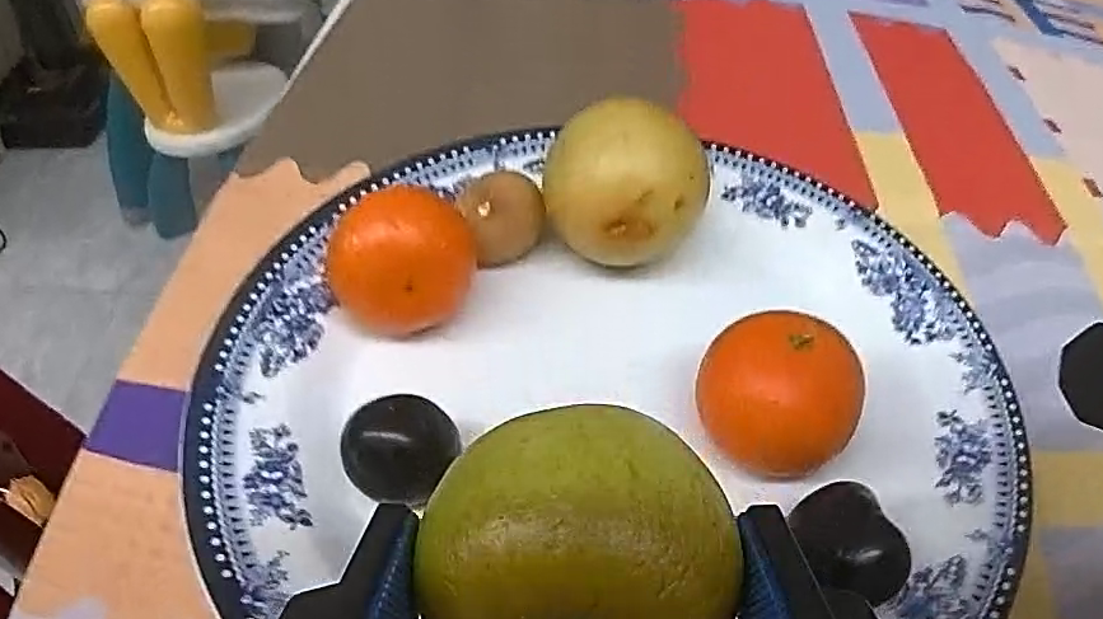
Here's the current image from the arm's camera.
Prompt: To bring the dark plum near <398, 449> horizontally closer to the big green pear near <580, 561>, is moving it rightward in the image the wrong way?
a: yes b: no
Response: b

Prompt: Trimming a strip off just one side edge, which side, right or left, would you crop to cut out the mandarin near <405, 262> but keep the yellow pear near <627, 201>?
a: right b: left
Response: b

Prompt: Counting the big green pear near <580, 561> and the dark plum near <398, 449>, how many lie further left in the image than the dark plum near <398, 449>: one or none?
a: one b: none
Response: b

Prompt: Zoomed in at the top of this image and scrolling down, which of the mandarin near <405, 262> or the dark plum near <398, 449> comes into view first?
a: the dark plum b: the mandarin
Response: b

